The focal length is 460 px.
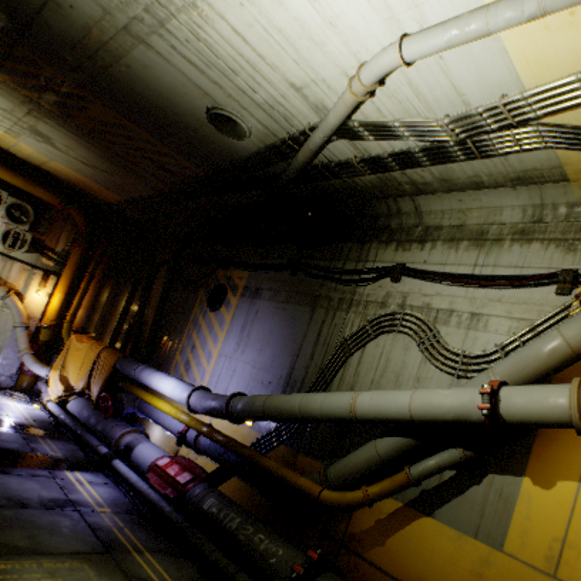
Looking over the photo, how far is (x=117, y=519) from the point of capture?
25.1 feet

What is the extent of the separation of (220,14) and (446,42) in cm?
296

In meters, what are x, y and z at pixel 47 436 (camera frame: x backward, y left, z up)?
(-11.45, 5.95, -3.69)

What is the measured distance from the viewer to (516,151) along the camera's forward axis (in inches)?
242

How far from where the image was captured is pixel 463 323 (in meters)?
7.16

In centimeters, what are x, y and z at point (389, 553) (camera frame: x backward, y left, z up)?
(-642, -152, -404)

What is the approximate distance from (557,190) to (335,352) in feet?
15.2

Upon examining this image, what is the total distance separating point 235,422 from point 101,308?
1037 cm

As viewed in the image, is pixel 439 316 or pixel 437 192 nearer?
pixel 439 316

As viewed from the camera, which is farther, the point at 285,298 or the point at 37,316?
the point at 37,316

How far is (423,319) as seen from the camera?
25.1 ft

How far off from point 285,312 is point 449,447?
16.8ft

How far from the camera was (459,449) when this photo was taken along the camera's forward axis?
576 cm

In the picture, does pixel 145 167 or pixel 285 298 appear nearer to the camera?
pixel 285 298

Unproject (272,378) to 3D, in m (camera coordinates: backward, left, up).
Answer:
(-9.97, 0.36, -1.99)

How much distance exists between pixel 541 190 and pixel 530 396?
3533 millimetres

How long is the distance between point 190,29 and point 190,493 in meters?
7.52

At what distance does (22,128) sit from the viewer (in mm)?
13281

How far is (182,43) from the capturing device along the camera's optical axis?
713cm

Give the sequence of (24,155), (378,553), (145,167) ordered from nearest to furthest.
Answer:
1. (378,553)
2. (145,167)
3. (24,155)

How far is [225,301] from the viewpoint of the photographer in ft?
41.3

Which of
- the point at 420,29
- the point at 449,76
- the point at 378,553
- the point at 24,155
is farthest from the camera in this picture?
the point at 24,155

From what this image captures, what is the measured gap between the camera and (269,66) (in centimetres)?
681
